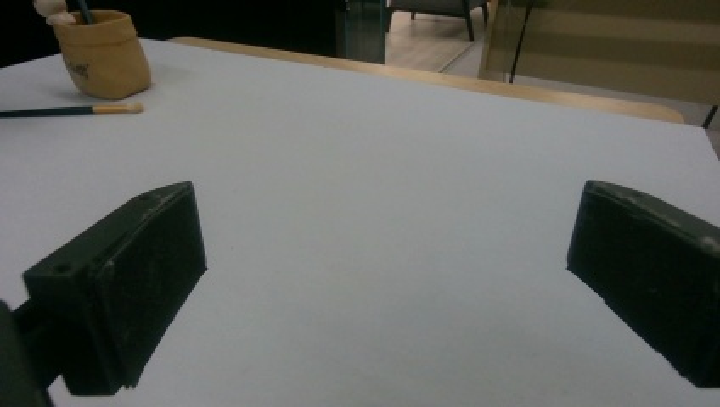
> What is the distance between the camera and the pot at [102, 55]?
37.8 cm
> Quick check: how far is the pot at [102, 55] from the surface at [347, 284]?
37.1 cm
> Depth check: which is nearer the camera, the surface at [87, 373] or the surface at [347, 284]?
the surface at [87, 373]
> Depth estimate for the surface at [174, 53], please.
54.4 cm
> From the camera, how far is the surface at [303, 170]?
28.8 cm
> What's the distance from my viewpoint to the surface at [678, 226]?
6.6 cm
